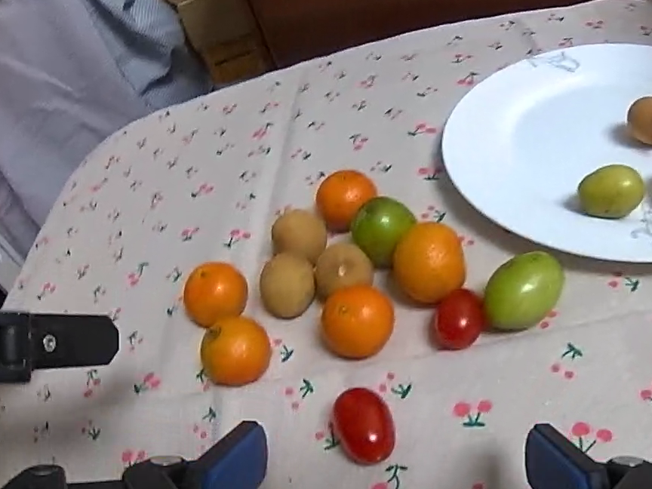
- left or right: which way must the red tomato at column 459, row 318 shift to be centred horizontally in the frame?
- Left.
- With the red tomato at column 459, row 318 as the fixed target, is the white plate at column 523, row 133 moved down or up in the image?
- Down.
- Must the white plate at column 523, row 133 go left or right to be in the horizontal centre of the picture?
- Left.
